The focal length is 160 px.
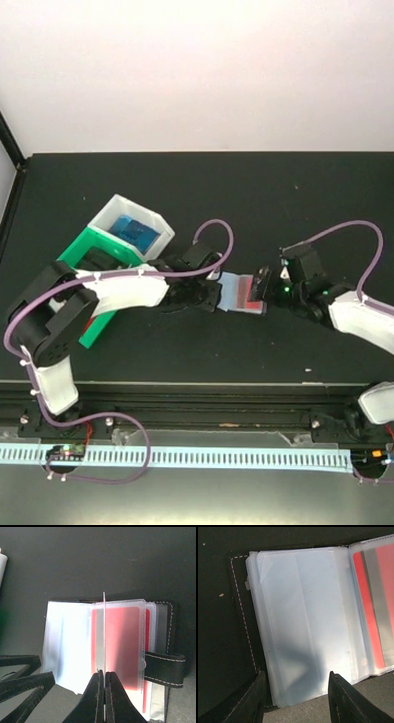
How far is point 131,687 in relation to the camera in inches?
5.09

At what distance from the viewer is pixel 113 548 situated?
15.8cm

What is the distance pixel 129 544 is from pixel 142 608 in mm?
67

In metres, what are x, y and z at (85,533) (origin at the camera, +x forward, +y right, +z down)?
(0.180, -0.015, -0.103)

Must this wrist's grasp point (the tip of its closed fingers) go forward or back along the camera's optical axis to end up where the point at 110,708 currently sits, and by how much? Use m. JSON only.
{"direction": "back", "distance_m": 0.037}

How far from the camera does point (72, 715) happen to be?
5.2cm

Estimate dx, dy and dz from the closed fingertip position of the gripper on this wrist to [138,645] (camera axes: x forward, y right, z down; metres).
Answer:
(0.031, 0.028, -0.018)

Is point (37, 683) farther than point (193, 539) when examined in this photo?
Yes

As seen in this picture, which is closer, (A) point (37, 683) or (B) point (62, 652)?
(A) point (37, 683)

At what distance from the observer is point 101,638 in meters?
0.15

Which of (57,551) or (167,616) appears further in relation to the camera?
(57,551)

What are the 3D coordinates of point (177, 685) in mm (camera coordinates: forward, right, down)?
(108, 55, 42)

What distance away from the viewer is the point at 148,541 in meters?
0.14

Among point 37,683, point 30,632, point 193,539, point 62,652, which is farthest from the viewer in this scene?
point 30,632

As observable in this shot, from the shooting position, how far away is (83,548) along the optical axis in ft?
0.59

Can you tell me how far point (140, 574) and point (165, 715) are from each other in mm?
119

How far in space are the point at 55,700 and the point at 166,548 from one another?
0.675 ft

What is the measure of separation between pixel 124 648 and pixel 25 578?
0.20m

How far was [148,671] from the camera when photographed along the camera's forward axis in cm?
12.0

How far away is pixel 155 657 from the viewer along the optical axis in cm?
11.6

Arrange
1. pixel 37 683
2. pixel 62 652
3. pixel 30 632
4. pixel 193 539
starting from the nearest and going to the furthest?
pixel 193 539 < pixel 37 683 < pixel 62 652 < pixel 30 632

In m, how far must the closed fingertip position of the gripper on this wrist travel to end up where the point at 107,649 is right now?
0.05

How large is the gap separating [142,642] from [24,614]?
0.20 metres

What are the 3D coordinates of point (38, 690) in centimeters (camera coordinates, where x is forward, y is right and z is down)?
(16.3, -6.1, 6.7)

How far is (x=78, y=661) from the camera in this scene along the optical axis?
0.17 metres

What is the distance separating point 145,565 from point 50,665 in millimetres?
156

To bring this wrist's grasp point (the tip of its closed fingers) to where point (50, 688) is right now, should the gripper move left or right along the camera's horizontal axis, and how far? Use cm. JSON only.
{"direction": "left", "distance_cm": 5.5}
